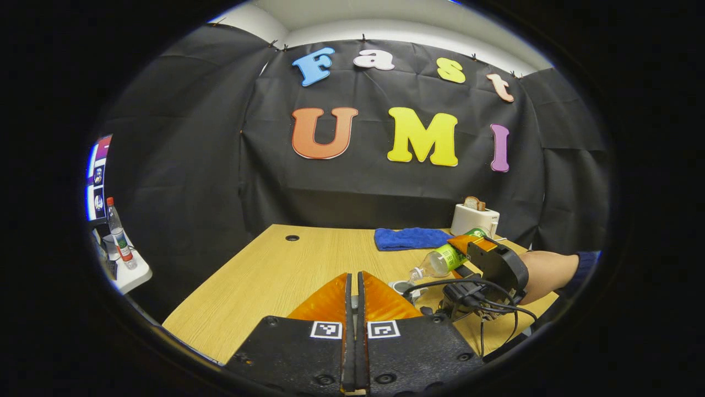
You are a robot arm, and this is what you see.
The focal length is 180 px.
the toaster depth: 56.3 cm
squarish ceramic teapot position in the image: not in view
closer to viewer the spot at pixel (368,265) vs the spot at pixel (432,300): the spot at pixel (432,300)
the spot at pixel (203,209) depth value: 54.4 cm
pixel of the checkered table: not visible
